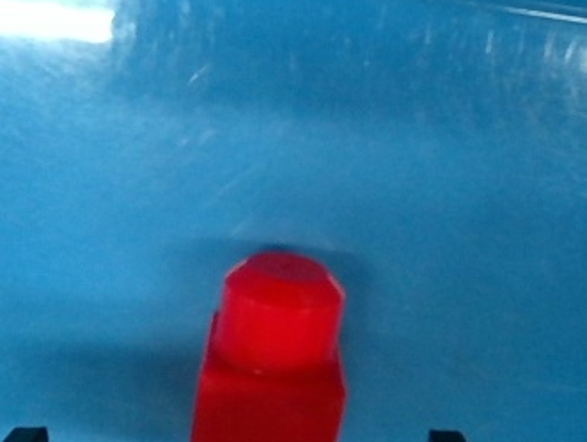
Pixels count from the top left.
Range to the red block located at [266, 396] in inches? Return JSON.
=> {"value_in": 5.8}
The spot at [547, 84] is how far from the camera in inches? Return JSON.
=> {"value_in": 6.3}
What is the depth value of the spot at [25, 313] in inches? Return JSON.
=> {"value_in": 6.8}
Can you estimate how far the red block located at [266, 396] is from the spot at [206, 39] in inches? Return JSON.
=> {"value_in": 3.1}
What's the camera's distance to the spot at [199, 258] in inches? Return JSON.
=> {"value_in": 6.7}
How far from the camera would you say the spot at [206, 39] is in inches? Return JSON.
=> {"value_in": 6.1}
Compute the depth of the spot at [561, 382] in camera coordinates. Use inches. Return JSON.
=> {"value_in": 7.2}
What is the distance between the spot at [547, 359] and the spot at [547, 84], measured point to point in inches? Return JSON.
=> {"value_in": 2.8}
